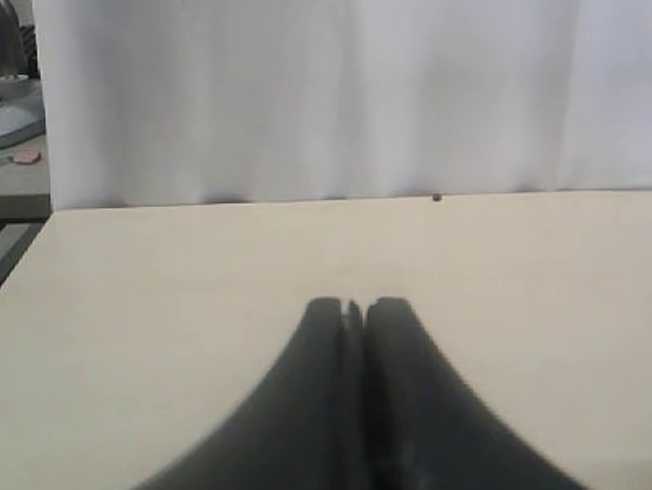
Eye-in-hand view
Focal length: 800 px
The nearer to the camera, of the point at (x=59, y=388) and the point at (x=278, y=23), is the point at (x=59, y=388).
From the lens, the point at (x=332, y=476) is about 71 mm away.
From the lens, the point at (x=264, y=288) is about 562 mm away.
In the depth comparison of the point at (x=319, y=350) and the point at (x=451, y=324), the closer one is the point at (x=319, y=350).
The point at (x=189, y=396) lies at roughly 469 mm from the camera.
